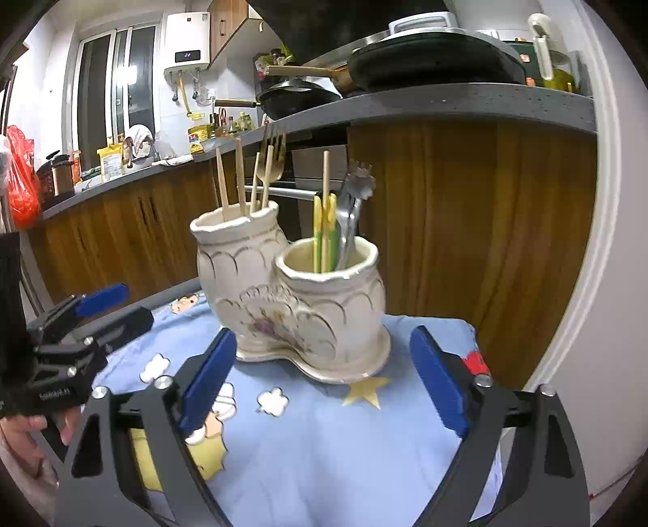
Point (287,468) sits 0.139 m from the camera.
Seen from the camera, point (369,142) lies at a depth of 0.396 m.
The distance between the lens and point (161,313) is 0.322 m.
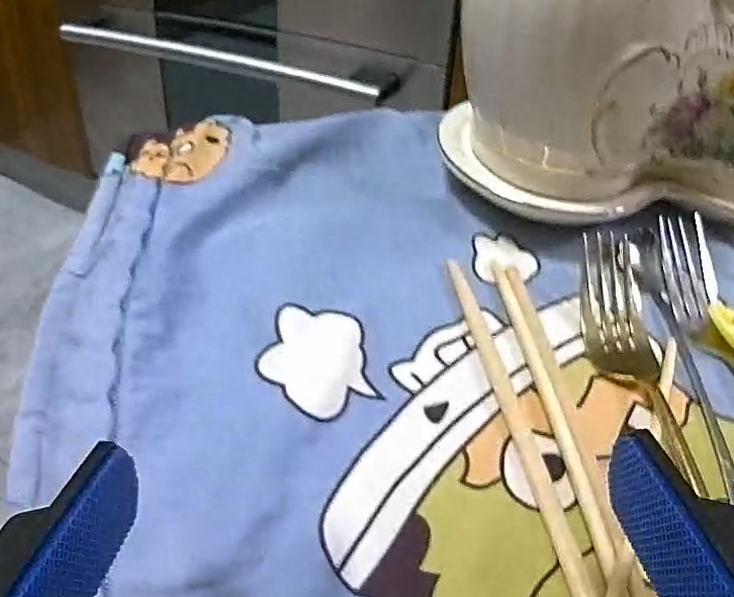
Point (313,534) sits 0.153 m from the camera.
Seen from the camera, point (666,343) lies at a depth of 0.210 m.
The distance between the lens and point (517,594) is 0.143 m.
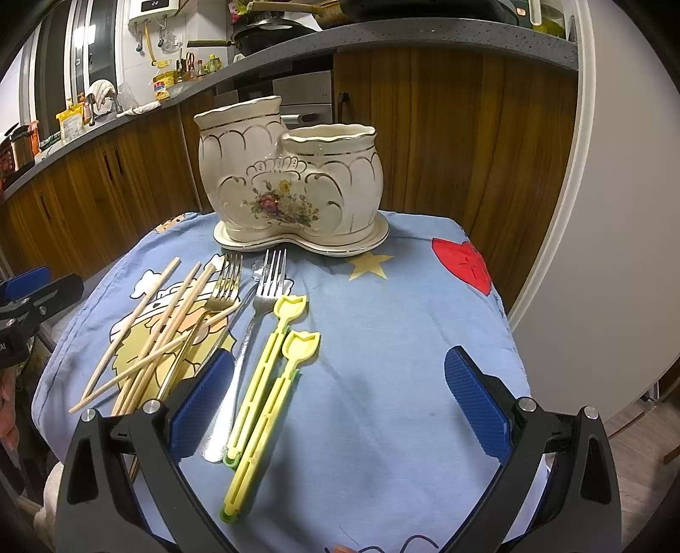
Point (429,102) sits 0.317 m from the camera.
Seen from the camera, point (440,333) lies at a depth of 0.177 m.
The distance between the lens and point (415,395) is 0.142 m.
